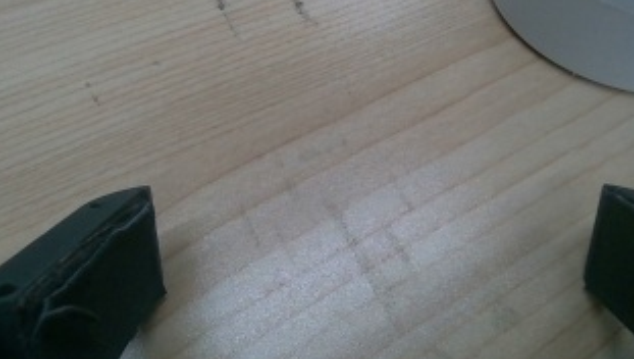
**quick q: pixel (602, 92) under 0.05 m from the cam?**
no

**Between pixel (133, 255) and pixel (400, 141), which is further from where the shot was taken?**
pixel (400, 141)

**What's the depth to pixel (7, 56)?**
0.13 m

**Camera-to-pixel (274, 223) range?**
0.10 m

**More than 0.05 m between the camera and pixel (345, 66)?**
yes

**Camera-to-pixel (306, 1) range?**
0.14 m

